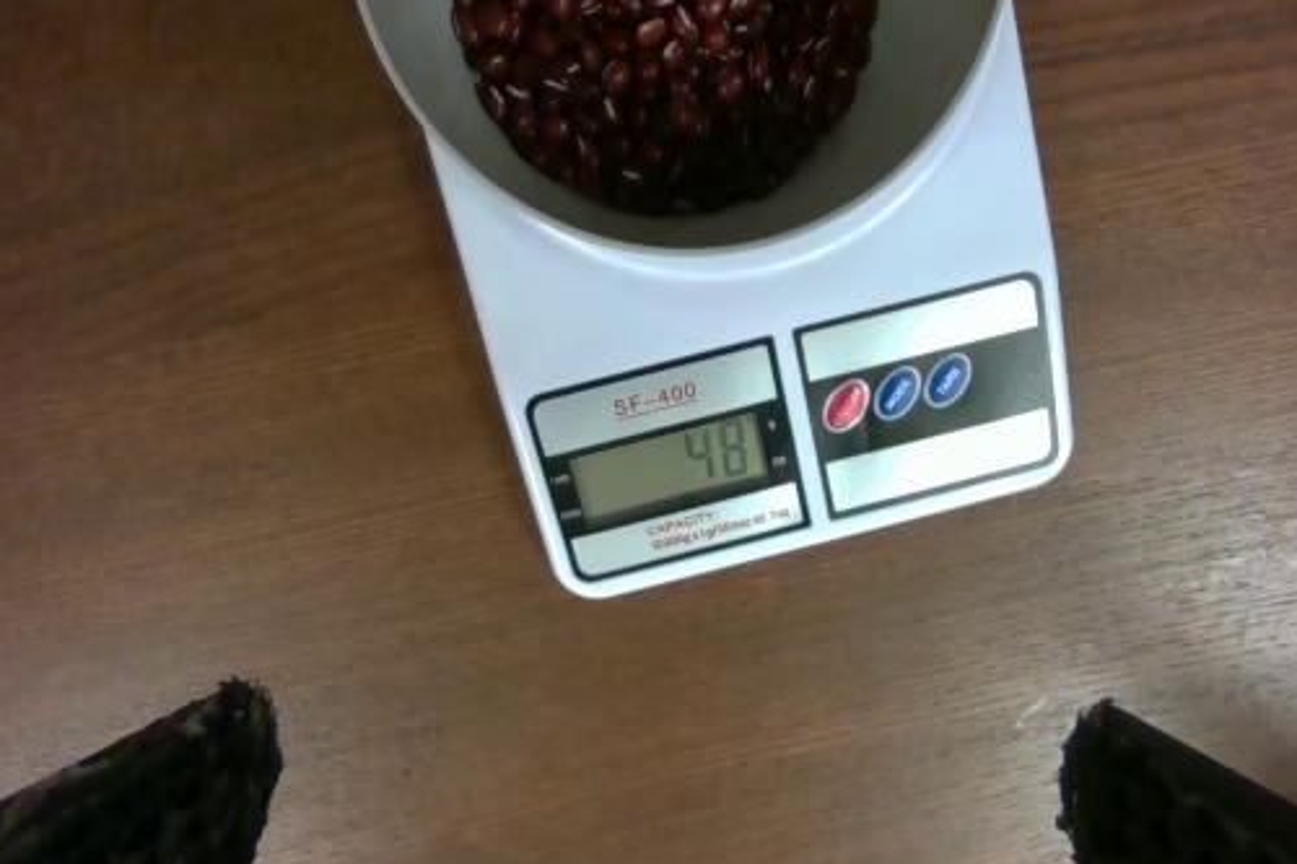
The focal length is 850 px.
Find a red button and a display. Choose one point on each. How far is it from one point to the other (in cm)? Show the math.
Red button: pixel (849, 403), depth ~ 23.1 cm
Display: pixel (699, 460), depth ~ 23.1 cm
Difference in the image plane ~ 4.4 cm
Depth difference = 23.1 - 23.1 = 0.0 cm
Straight-line distance = sqrt(difference in the image plane**2 + depth difference**2) = sqrt(4.4**2 + 0.0**2) = 4.4 cm
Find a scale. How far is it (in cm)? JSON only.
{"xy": [784, 393], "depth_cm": 22.8}
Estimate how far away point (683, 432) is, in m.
0.23
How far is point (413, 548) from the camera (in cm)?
24.9
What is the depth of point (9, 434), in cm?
23.8
